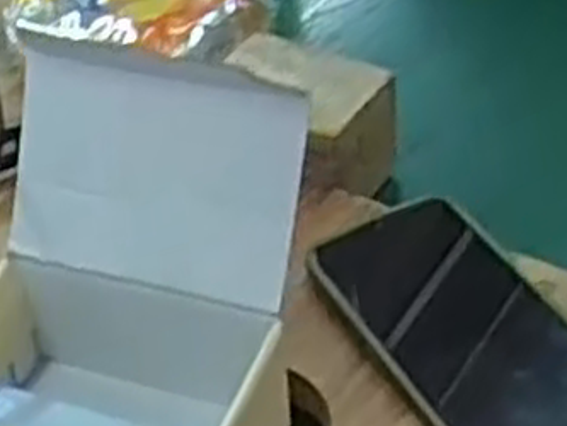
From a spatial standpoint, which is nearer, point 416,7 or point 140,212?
point 140,212

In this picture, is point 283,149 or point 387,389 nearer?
point 283,149

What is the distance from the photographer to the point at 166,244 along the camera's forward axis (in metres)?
0.492

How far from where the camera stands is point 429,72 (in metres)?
0.906

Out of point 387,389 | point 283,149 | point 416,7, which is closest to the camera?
point 283,149

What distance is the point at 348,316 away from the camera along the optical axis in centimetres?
55.8

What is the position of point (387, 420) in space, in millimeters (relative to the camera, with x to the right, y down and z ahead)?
(43, 85, 516)

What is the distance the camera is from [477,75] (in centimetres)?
87.8

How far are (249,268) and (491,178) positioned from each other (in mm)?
347

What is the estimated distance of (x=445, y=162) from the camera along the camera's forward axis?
82.7 centimetres

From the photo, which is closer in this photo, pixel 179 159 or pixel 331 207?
pixel 179 159

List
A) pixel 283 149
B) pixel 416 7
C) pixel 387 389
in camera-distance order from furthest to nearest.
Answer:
pixel 416 7, pixel 387 389, pixel 283 149

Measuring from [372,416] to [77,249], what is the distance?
13.8 cm

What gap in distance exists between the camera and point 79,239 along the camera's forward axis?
1.655ft

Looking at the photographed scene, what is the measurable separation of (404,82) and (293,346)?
39.8 cm

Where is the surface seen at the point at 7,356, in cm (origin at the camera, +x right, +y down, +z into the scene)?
(-11.6, 6.0, 52.2)

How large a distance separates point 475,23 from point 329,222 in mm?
346

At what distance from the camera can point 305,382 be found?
0.531m

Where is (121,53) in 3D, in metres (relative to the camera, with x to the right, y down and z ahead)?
(-0.063, -0.062, 0.492)

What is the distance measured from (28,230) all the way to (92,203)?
0.102 ft

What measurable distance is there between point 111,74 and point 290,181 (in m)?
0.086

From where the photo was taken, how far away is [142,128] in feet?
1.615

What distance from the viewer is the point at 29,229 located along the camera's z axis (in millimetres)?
510
